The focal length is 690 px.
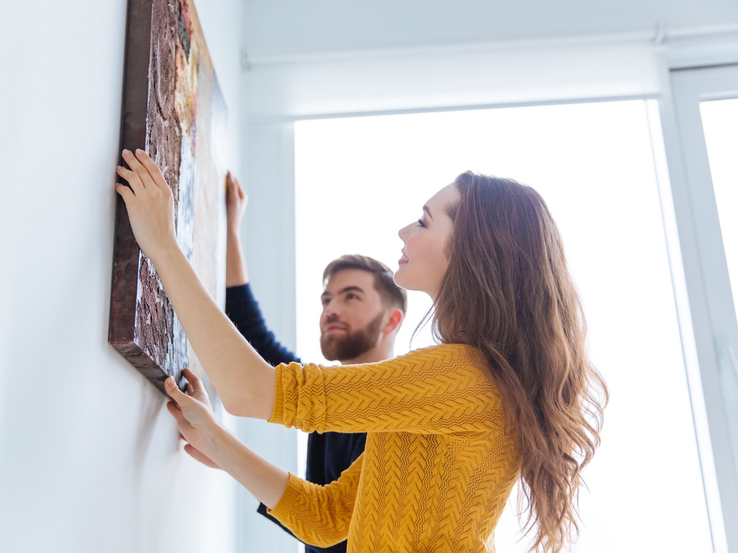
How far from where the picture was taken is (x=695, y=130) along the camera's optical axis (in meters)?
2.52

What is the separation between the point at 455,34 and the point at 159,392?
5.67 feet

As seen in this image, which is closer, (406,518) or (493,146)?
(406,518)

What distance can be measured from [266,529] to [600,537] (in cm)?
100

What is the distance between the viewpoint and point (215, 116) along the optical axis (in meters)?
1.78

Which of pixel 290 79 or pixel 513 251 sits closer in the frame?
pixel 513 251

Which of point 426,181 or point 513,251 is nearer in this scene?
point 513,251

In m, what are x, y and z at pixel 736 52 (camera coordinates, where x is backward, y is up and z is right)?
(-2.52, 0.81, 1.32)

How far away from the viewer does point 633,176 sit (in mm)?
2415

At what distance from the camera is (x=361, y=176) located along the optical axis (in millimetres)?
2445

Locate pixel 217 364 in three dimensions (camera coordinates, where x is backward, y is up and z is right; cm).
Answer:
(-95, -12, -21)

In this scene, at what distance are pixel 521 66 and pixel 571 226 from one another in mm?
576

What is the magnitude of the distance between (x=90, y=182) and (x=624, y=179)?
77.0 inches

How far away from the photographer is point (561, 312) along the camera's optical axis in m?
1.25

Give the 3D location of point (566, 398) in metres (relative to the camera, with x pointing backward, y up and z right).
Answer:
(-1.23, -0.22, 0.35)

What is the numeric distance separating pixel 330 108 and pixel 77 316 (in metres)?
1.73

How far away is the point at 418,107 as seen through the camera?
246 centimetres

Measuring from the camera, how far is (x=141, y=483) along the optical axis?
1122mm

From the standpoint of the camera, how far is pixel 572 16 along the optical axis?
2459mm

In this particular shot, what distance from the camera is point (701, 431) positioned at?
7.17ft

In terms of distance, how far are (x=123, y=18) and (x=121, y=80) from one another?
0.11 meters
